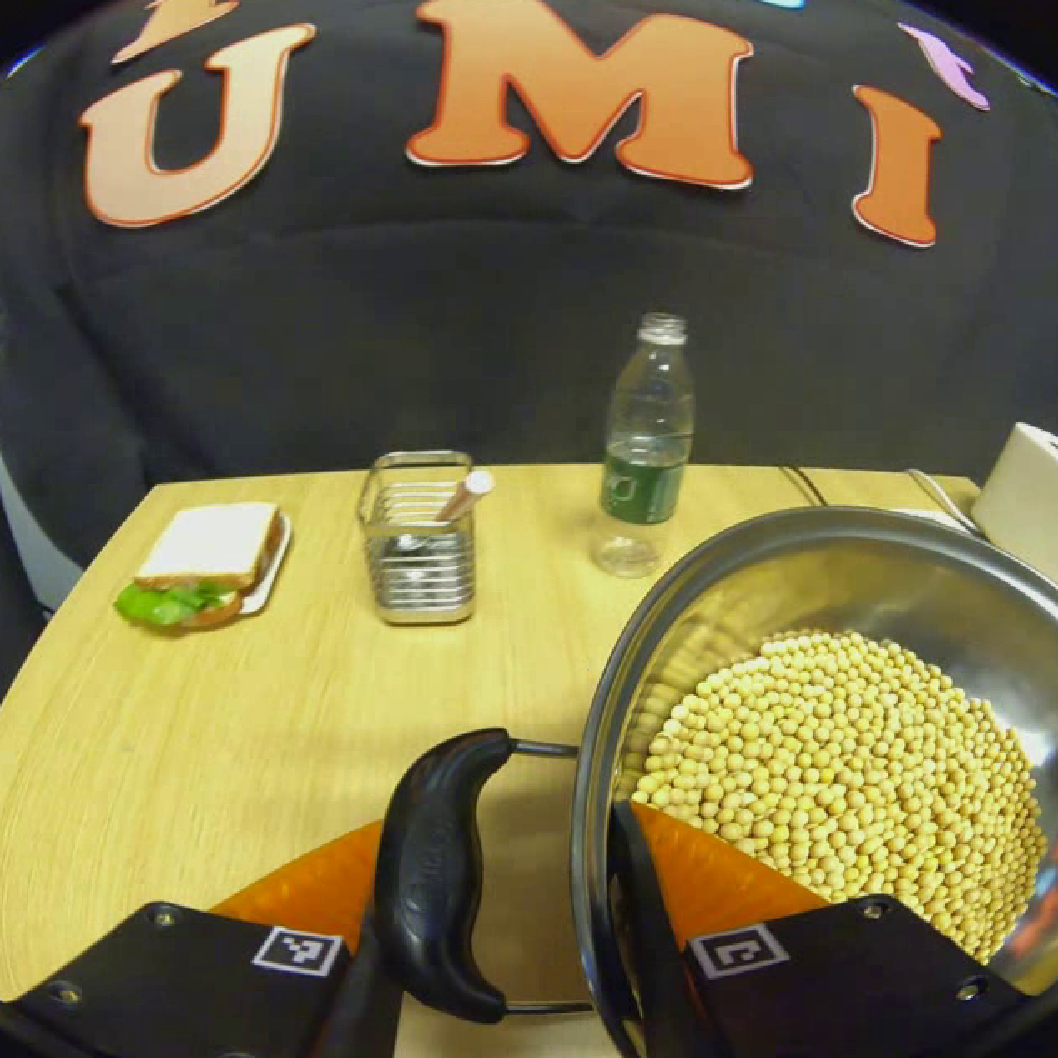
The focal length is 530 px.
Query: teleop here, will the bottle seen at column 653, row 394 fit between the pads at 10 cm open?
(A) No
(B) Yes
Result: (B) Yes
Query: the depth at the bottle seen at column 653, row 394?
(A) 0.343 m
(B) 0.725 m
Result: (A) 0.343 m
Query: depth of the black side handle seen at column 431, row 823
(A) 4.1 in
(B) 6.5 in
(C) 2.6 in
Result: (A) 4.1 in
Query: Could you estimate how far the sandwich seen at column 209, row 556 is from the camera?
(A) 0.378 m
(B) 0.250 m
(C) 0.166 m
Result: (A) 0.378 m
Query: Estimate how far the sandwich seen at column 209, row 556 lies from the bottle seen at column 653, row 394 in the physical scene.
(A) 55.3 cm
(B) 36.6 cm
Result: (B) 36.6 cm
